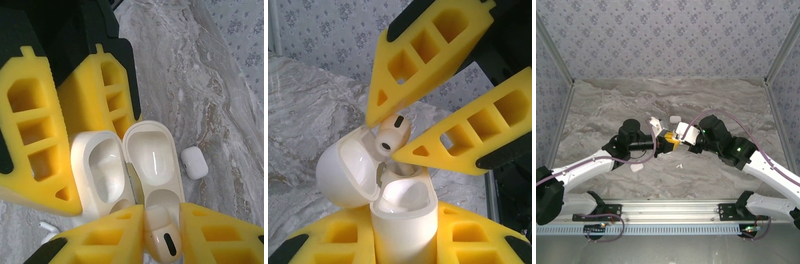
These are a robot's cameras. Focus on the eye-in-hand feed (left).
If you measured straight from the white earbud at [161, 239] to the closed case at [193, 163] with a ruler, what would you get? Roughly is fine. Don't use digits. Three hundred fifteen millimetres.
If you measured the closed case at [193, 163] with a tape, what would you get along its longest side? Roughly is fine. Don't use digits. Fifty-eight millimetres.
